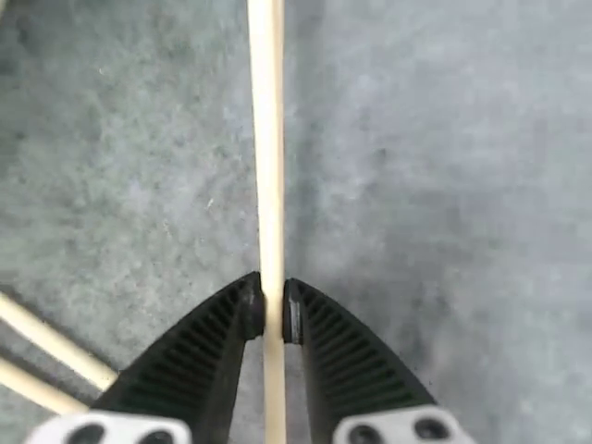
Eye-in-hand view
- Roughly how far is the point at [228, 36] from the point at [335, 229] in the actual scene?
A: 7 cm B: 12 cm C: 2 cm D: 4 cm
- A
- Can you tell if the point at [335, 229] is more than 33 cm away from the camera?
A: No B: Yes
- A
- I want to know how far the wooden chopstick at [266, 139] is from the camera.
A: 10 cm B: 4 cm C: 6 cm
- A
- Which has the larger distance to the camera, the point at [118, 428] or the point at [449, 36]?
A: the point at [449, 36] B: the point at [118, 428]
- A
